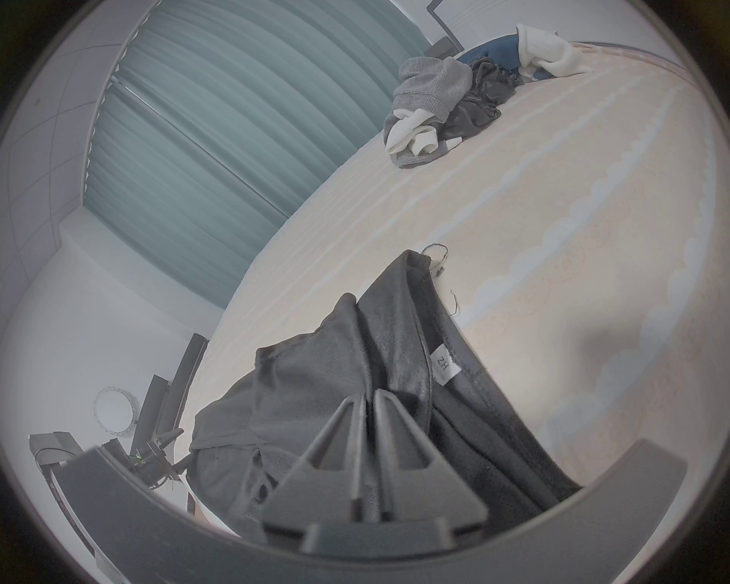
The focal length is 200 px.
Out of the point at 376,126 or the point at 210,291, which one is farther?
the point at 210,291

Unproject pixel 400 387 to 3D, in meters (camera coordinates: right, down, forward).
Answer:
(0.018, 0.047, 0.092)

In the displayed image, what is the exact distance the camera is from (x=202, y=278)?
6.006 feet

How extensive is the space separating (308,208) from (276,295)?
0.57 meters

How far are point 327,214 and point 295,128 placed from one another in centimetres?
119.5

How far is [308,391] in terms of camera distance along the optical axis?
0.14 m

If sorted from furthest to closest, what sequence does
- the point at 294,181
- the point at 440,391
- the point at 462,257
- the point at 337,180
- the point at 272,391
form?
the point at 294,181
the point at 337,180
the point at 272,391
the point at 462,257
the point at 440,391

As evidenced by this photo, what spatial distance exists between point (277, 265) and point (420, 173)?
0.47 meters

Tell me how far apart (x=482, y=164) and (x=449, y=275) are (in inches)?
5.73

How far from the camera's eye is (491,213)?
131 mm

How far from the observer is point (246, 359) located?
0.32 metres

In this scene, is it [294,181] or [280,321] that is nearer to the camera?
[280,321]

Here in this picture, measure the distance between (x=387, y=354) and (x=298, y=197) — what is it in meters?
1.63

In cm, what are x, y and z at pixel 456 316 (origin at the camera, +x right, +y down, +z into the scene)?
(5.5, 1.5, 11.2)

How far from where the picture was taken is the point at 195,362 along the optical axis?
168.0 cm

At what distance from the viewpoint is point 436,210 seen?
18.0cm

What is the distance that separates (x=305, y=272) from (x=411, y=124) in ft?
0.94

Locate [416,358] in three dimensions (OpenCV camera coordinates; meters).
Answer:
(0.026, 0.033, 0.094)

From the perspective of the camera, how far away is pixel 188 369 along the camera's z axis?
1.58m

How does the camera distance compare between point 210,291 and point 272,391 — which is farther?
point 210,291

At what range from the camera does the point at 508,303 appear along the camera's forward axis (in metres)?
0.09

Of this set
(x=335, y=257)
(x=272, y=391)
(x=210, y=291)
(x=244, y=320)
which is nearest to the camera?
(x=272, y=391)

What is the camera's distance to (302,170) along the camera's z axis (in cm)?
129.6
